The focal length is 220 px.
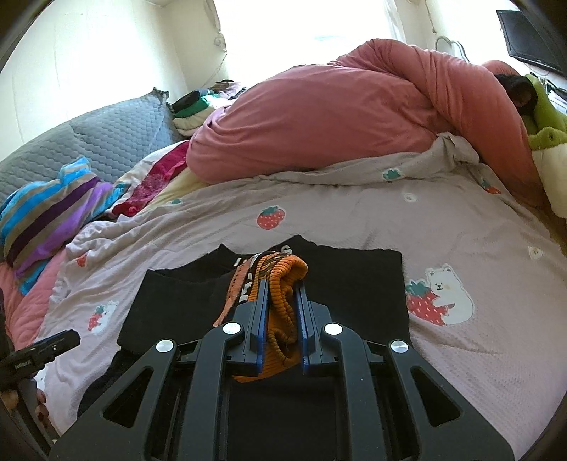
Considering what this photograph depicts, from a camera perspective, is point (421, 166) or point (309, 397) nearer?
point (309, 397)

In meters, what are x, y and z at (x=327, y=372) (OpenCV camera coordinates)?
(0.016, 0.050, 0.065)

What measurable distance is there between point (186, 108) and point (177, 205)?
5.022 feet

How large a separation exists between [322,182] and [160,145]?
144.9 cm

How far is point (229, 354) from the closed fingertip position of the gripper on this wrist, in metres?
0.065

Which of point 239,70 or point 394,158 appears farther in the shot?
point 239,70

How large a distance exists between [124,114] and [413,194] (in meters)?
1.683

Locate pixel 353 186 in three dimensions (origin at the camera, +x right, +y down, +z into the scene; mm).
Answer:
(149, -97, 427)

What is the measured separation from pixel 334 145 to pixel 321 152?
0.032 m

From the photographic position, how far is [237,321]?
8.5 cm

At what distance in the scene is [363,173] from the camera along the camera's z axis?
15.98 inches

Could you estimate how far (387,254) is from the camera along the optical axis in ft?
0.842

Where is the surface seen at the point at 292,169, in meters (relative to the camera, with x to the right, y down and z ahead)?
(0.026, -0.150, 0.496)

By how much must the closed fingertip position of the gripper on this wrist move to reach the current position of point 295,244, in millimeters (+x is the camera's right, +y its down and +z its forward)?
(19, -20, 199)

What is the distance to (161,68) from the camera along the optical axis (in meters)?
1.655

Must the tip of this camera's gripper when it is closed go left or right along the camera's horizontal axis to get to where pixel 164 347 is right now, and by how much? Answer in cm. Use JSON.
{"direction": "left", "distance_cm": 4.3}

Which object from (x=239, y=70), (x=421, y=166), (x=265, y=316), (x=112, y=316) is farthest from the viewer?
(x=239, y=70)

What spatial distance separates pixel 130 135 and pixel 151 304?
136.2 centimetres

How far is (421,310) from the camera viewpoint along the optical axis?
0.197m

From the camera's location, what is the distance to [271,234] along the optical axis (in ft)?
1.257

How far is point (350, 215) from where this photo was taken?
364 mm

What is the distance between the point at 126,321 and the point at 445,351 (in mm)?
421

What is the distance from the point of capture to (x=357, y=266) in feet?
0.861

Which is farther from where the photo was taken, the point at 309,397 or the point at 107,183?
the point at 107,183

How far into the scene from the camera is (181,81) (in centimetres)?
205.3

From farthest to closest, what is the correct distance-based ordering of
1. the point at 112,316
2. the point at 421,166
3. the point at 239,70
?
the point at 239,70 > the point at 421,166 > the point at 112,316

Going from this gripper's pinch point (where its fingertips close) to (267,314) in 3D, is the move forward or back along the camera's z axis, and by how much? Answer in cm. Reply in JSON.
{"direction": "back", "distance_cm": 3.6}
